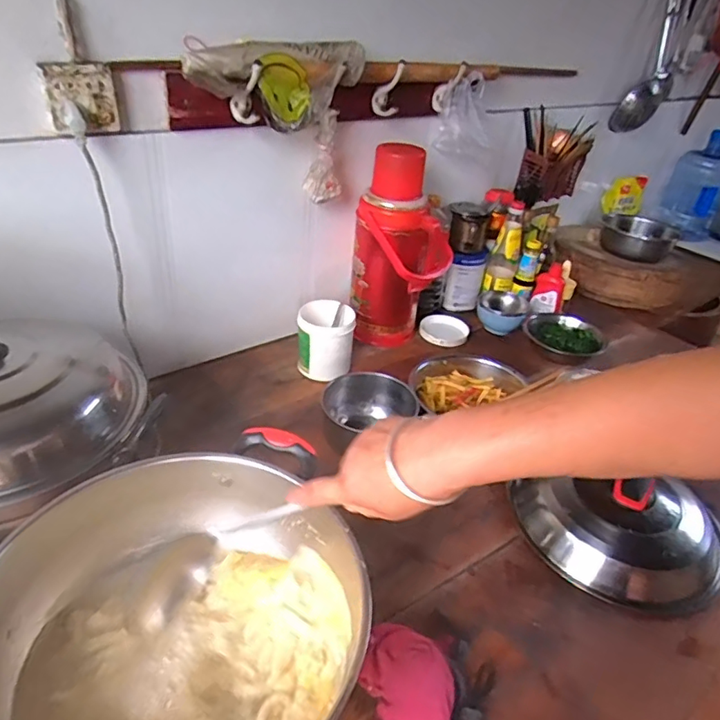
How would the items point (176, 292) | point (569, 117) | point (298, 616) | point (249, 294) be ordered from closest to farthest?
point (298, 616)
point (176, 292)
point (249, 294)
point (569, 117)

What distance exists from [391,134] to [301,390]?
572 millimetres

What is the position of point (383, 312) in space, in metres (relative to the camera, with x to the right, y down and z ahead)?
(0.052, -0.107, 1.231)

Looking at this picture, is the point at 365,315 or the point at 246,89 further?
the point at 365,315

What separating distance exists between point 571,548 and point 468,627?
208 mm

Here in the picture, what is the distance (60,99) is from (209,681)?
2.435 ft

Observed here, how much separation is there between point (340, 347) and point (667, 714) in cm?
74.4

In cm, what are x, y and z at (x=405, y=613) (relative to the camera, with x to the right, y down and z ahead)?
(5.9, 32.9, 70.7)

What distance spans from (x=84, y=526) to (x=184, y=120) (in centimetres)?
63.4

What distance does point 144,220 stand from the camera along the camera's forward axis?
917 millimetres

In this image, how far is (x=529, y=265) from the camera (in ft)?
4.614

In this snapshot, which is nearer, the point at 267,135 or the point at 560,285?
the point at 267,135

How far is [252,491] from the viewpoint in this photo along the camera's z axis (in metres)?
0.617

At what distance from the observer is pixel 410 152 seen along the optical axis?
1.065 m

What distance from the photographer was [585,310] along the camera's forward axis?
1.607 meters

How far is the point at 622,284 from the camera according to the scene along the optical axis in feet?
4.967

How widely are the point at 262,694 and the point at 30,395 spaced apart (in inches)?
17.75

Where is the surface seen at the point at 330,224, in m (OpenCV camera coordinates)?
(-0.061, -0.284, 1.142)

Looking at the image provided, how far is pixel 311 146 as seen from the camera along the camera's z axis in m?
1.025

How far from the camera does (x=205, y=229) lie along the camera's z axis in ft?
3.300

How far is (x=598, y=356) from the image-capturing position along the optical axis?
48.66 inches

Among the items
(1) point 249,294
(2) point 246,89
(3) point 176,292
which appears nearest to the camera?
(2) point 246,89

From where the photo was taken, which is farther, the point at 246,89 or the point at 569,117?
the point at 569,117
